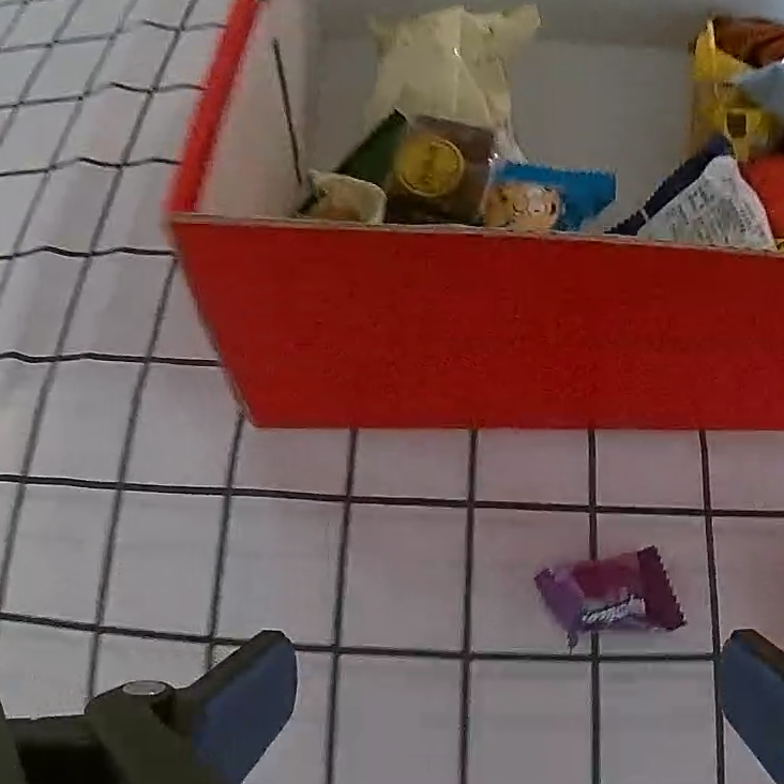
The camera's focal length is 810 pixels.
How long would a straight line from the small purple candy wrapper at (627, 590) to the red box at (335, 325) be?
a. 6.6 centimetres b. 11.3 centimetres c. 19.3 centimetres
b
